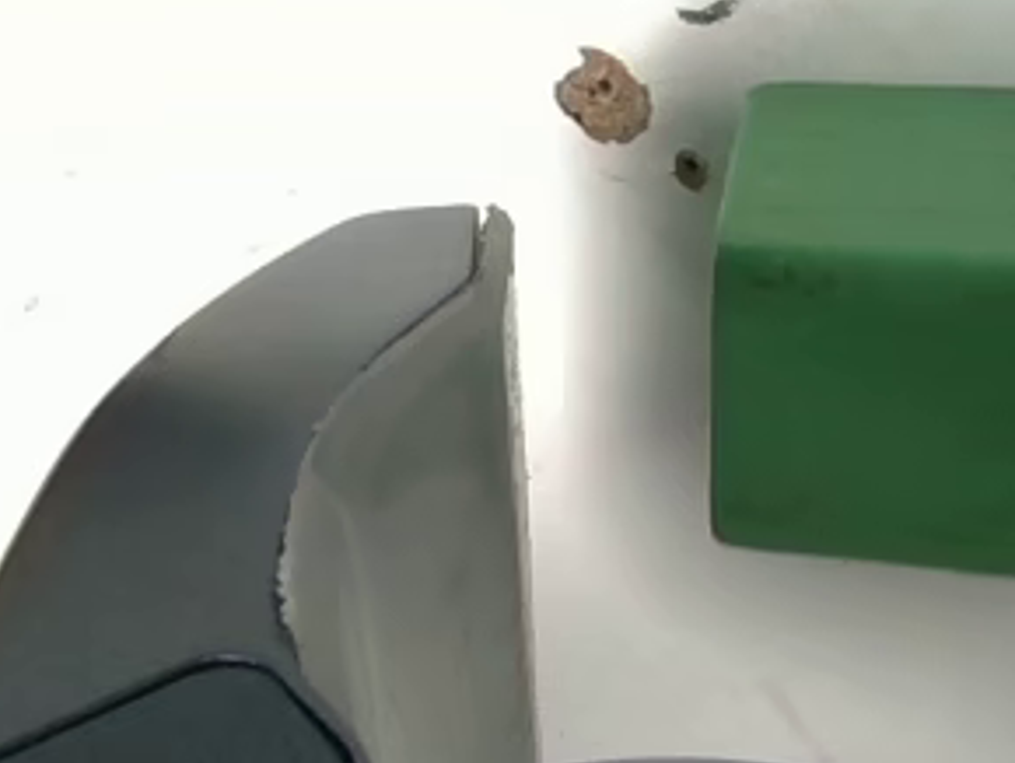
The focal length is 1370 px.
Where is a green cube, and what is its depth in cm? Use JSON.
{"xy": [929, 320], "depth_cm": 13.2}
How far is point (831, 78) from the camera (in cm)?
16.2
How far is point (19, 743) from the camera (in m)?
0.071
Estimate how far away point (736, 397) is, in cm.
14.3
